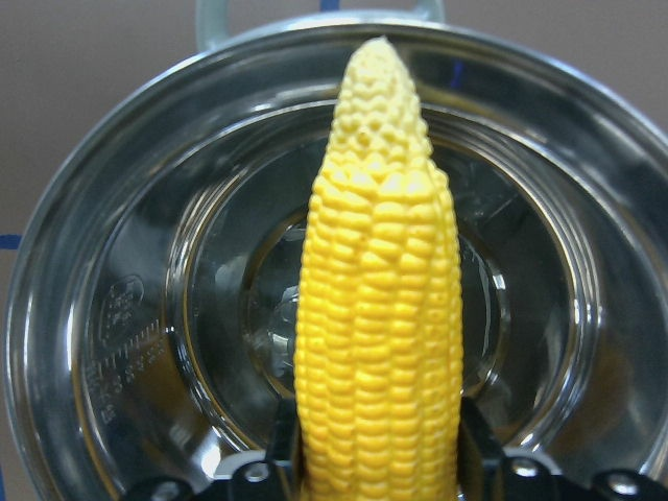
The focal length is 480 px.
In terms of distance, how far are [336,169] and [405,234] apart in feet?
0.076

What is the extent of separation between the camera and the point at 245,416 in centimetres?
26.0

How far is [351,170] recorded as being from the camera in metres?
0.115

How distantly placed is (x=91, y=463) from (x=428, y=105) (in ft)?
0.578

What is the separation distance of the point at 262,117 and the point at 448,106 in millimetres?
56

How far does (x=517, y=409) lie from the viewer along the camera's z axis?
23.5cm

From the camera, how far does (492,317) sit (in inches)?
9.55

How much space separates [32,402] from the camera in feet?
0.544

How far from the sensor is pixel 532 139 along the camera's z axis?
14.0 cm

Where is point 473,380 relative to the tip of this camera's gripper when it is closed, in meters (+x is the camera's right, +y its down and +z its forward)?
(0.058, 0.010, 0.091)

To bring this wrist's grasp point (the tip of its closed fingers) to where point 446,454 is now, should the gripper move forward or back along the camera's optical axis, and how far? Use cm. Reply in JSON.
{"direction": "back", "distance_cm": 2.9}

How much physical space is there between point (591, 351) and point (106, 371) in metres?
0.200

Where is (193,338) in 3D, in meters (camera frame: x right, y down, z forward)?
(-0.074, 0.045, 0.245)

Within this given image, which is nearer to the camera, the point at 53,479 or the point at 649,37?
the point at 53,479

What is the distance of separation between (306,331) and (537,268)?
134 mm

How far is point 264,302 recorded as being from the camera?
0.253 meters

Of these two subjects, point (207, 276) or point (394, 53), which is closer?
point (394, 53)

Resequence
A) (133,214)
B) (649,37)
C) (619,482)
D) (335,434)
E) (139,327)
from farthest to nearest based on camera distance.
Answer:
(649,37) → (139,327) → (133,214) → (335,434) → (619,482)

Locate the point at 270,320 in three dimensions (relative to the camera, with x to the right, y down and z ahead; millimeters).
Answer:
(-36, 38, 255)

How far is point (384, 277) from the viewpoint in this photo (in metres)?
0.114

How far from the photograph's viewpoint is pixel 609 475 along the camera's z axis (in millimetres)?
106

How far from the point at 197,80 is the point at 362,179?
0.057 metres

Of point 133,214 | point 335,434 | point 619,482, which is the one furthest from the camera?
point 133,214

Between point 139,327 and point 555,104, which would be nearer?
point 555,104

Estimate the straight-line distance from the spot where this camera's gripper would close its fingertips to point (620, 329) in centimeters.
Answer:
10.2

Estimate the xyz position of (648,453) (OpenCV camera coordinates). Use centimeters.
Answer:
(10.8, 7.1, 16.8)

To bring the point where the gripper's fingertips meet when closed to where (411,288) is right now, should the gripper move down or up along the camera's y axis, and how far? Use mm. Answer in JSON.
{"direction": "up", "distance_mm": 49}
